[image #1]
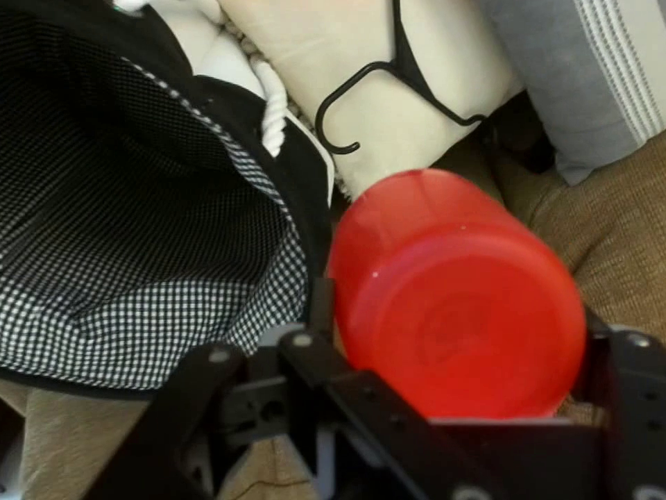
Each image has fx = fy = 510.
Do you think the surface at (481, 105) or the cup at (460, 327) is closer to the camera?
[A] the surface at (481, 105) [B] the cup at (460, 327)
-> [B]
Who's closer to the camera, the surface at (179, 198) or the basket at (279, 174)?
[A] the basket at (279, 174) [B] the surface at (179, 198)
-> [A]
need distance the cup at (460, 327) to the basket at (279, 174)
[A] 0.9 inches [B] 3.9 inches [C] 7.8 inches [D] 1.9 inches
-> [C]
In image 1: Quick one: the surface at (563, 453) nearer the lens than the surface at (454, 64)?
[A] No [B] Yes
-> [B]
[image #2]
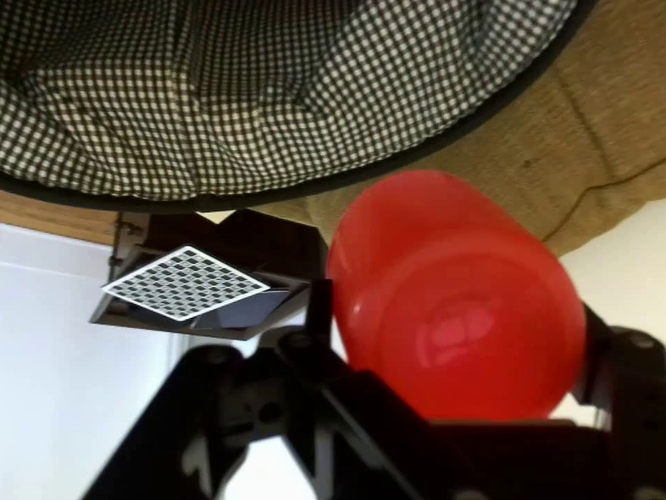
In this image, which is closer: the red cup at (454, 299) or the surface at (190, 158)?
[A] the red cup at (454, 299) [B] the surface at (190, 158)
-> [A]
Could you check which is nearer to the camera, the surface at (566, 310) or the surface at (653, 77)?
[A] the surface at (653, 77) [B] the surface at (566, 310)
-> [B]
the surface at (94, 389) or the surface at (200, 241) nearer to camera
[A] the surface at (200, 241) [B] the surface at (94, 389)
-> [A]
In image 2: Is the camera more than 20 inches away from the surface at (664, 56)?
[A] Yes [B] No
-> [B]
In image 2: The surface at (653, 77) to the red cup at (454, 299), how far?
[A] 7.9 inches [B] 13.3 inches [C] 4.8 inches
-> [B]
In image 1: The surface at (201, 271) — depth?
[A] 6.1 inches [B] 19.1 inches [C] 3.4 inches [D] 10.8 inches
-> [B]
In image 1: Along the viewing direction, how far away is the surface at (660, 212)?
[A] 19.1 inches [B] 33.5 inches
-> [A]
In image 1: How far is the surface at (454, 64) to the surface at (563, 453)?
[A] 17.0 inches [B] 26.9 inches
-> [A]
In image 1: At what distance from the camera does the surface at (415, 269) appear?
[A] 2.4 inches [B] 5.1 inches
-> [B]
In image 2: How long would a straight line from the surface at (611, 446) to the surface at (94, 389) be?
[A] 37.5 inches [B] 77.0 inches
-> [B]
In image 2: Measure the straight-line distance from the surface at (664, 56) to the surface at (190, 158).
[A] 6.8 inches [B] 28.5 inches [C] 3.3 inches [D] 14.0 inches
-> [D]
